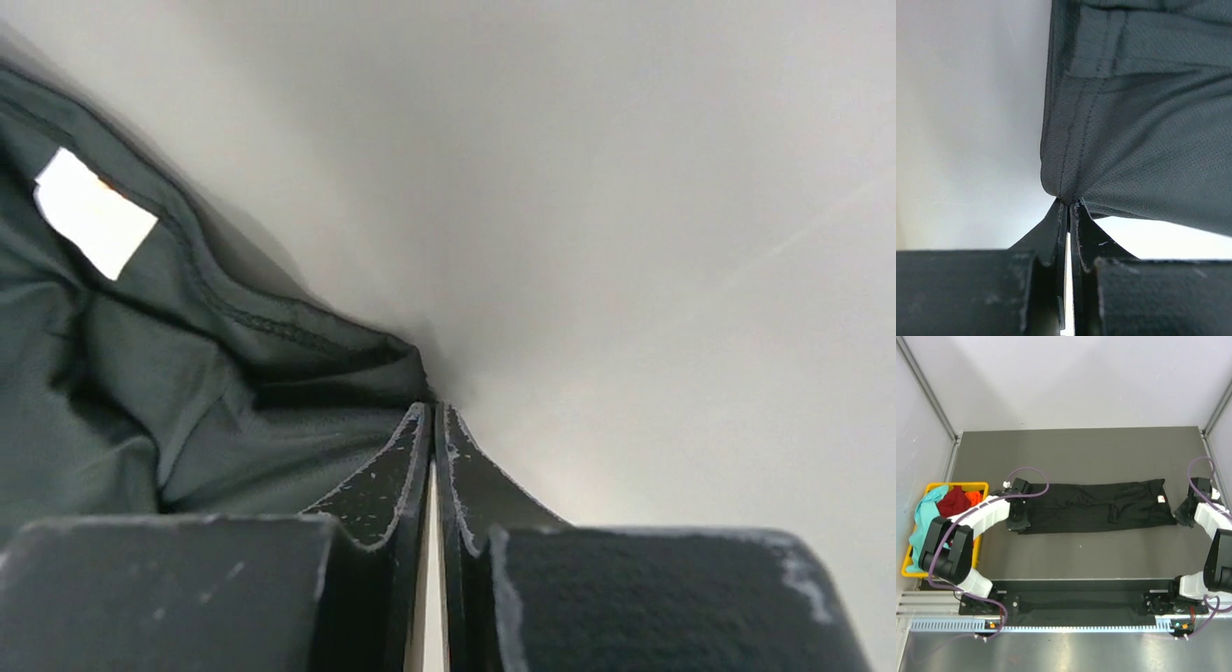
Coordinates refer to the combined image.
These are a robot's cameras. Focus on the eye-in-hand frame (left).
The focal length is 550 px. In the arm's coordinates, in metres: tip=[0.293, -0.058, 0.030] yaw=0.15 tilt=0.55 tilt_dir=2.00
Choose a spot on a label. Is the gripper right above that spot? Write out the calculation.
Label: at (95, 213)
Where the gripper would land: (444, 387)
Gap right in the image ≈ -0.101 m
Gap up in the image ≈ 0.049 m
Image right, in the arm's axes = (cos(yaw), sin(yaw)) = (cos(0.15), sin(0.15)) = (0.989, 0.149)
Image up, in the arm's axes = (-sin(yaw), cos(yaw)) = (-0.149, 0.989)
Move = gap right × image right + gap up × image up = -0.101 × (0.989, 0.149) + 0.049 × (-0.149, 0.989) = (-0.107, 0.033) m
New position = tip + move = (0.293, -0.058) + (-0.107, 0.033) = (0.186, -0.025) m
Distance to move = √((-0.107)² + 0.033²) = 0.112 m
Lined up (within 0.02 m)? 0.112 ≥ 0.02, so no
